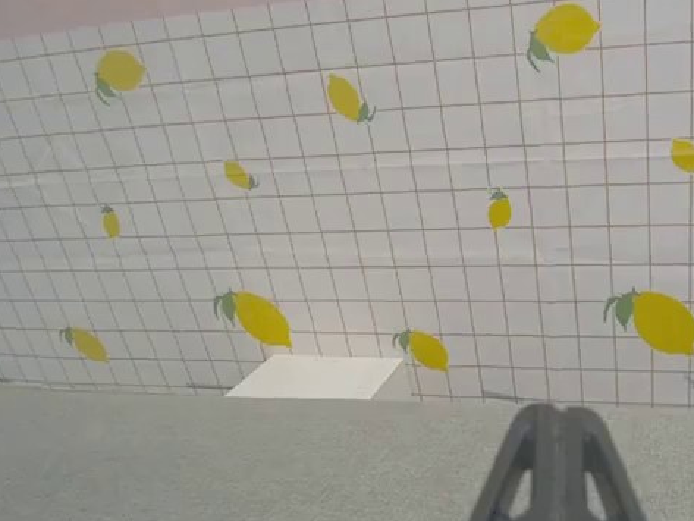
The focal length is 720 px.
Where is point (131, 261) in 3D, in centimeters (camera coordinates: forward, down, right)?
(121.1, 0.9, -31.4)

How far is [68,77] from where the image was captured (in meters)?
1.129

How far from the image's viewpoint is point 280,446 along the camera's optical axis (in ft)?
1.503

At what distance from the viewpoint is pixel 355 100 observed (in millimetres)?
950

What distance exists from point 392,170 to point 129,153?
39.3cm

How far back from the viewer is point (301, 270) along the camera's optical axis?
42.49 inches

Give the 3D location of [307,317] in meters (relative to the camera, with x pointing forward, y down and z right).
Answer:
(1.104, 0.086, -0.054)

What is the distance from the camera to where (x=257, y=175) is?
1054 millimetres

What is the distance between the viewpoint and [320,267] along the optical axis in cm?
106.2

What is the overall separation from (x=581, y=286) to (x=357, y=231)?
12.33 inches

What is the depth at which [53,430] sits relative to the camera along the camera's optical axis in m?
0.563

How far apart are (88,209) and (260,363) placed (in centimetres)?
33.3

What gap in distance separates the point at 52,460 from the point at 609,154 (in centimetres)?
63.6

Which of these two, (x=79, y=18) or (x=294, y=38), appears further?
(x=79, y=18)

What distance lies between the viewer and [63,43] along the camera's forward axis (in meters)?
1.112

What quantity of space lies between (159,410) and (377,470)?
8.33 inches

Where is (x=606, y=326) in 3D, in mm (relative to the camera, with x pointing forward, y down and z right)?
(891, 82, 333)

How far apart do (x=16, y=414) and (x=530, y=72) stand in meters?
0.611

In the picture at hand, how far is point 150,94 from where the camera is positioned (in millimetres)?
1082
